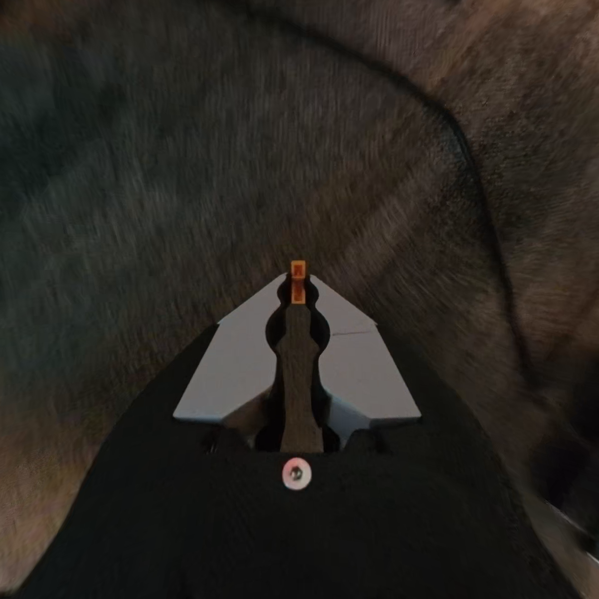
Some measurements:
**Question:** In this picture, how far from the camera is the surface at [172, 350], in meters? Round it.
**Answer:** 0.32 meters

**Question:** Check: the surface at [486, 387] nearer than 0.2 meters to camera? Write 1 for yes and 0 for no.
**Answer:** 0

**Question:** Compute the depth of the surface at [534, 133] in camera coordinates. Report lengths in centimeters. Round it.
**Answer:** 39 centimeters

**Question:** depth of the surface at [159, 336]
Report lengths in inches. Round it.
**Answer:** 12 inches

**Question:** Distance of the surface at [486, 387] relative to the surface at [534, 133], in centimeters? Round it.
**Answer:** 40 centimeters

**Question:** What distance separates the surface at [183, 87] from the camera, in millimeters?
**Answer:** 288 millimeters

